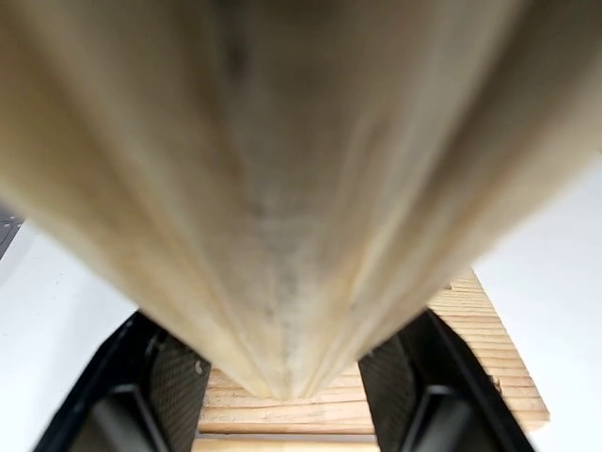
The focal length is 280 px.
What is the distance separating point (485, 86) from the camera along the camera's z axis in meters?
0.065

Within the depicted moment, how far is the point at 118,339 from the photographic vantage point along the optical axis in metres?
0.066

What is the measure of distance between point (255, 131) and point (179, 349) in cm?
5.6

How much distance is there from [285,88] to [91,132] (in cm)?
5.3

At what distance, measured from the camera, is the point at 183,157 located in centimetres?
7.2

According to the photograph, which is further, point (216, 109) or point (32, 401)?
point (32, 401)

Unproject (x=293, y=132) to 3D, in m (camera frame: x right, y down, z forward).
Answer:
(0.000, -0.025, 0.066)

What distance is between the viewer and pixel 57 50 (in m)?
0.071

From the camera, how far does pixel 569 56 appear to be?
0.066 meters

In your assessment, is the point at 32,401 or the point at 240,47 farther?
the point at 32,401

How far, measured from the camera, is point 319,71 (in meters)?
0.062

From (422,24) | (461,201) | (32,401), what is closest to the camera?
(422,24)

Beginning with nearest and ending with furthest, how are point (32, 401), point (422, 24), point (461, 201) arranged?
point (422, 24), point (461, 201), point (32, 401)

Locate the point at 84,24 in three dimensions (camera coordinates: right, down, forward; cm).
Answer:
(-5.0, -5.1, 6.6)

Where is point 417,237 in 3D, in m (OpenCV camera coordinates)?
(0.034, -0.001, 0.079)

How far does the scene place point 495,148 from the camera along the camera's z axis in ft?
0.245

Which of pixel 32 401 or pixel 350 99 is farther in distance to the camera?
pixel 32 401

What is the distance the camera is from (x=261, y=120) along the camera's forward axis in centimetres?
6.7

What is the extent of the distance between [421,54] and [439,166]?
0.025m

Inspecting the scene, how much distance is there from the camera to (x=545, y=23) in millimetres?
61
